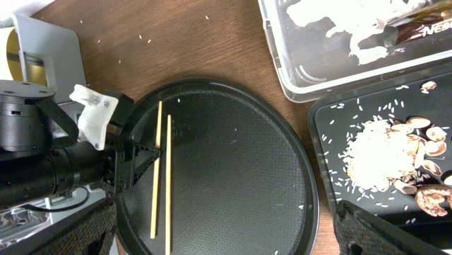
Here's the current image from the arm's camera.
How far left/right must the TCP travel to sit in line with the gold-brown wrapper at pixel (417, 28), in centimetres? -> The left/right displacement of the gold-brown wrapper at pixel (417, 28) relative to the tool tip is 20.5 cm to the right.
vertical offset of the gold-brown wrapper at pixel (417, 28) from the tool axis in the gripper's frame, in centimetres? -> For the arm to point straight at the gold-brown wrapper at pixel (417, 28), its up/down shift in the gripper's own frame is 6.5 cm up.
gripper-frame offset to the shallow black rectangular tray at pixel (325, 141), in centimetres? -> Using the gripper's own axes, the move from the fingertips to the shallow black rectangular tray at pixel (325, 141) is 13.4 cm to the right, 7.4 cm down and 20.0 cm forward.
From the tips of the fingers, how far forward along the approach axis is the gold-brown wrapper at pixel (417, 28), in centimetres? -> Moving straight along its axis, the tool tip reaches the level of the gold-brown wrapper at pixel (417, 28) after 19.4 cm.
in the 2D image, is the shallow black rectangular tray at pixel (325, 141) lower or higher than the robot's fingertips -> In the 2D image, the shallow black rectangular tray at pixel (325, 141) appears higher than the robot's fingertips.
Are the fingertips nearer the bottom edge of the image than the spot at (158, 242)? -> No.
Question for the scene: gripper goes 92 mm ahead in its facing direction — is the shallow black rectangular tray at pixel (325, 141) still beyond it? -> Yes.
